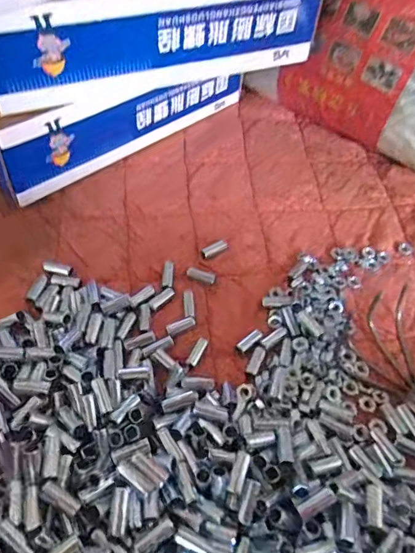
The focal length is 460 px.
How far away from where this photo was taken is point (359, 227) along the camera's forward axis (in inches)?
23.76

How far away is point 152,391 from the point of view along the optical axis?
17.56 inches

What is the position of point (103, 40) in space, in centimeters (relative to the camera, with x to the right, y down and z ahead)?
(-11.1, -25.2, 48.4)

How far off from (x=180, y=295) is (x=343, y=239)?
0.227 metres

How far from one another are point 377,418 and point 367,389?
0.031 meters

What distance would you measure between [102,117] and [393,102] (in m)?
0.364

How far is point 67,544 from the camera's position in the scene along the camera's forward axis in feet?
1.092

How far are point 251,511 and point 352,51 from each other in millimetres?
526

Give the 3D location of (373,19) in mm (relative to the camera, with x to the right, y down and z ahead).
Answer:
(194, -300, 536)

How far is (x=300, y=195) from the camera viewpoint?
0.628 m

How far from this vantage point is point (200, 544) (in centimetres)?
36.4

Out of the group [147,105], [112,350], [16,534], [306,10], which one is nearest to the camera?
[16,534]

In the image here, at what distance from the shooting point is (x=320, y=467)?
0.405m

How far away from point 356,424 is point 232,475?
139mm

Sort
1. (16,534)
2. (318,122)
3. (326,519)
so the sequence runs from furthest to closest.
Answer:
(318,122) > (326,519) > (16,534)

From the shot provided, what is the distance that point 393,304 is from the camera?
1.729ft

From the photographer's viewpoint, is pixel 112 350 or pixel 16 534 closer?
pixel 16 534

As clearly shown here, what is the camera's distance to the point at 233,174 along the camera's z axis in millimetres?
641

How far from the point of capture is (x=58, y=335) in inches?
18.31

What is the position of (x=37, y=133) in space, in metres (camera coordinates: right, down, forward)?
(-0.195, -0.165, 0.522)

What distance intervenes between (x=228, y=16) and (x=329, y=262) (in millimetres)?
306

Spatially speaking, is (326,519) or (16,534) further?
(326,519)
